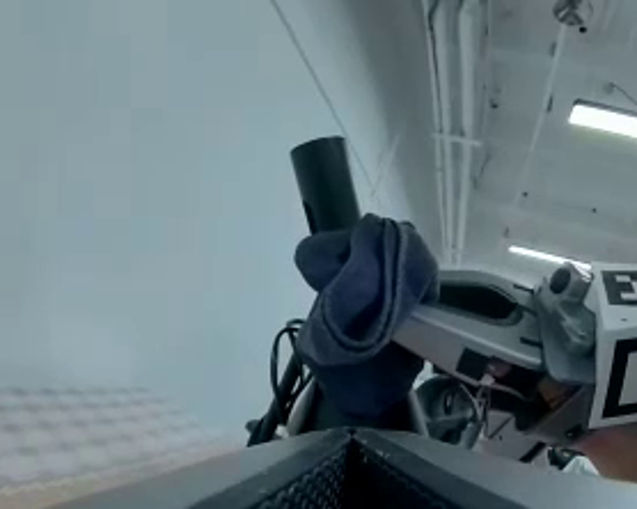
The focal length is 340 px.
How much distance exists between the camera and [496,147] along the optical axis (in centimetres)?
381.4

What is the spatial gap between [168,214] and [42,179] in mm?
390

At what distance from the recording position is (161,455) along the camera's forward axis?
641 mm

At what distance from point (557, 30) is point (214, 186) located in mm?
2743

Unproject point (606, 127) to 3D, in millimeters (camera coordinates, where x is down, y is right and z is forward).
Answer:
(-833, 1837, 1737)

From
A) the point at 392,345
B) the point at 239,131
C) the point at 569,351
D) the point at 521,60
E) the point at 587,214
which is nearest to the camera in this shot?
the point at 569,351

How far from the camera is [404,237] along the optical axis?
193 millimetres

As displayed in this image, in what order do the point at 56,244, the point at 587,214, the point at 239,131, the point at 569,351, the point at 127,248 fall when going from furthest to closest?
the point at 587,214 → the point at 239,131 → the point at 127,248 → the point at 56,244 → the point at 569,351

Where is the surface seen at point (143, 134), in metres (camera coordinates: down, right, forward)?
(-0.323, -0.477, 0.869)

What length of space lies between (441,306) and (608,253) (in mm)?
6036

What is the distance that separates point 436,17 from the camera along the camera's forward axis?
156.7 cm

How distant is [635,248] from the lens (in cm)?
398.5

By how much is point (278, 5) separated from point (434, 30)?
3.142ft

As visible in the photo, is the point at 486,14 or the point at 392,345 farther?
the point at 486,14

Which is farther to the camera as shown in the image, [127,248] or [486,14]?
[486,14]

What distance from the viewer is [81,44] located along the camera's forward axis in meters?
0.647

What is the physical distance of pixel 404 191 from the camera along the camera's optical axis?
3.304 meters

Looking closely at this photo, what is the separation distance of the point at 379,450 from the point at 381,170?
269.9 cm

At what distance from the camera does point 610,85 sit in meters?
1.931

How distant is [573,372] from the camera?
0.153 meters

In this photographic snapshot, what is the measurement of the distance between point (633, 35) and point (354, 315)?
3.133 metres

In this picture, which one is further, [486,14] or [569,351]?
[486,14]

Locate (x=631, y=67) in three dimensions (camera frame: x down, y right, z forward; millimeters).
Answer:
(-1497, 2432, 1916)
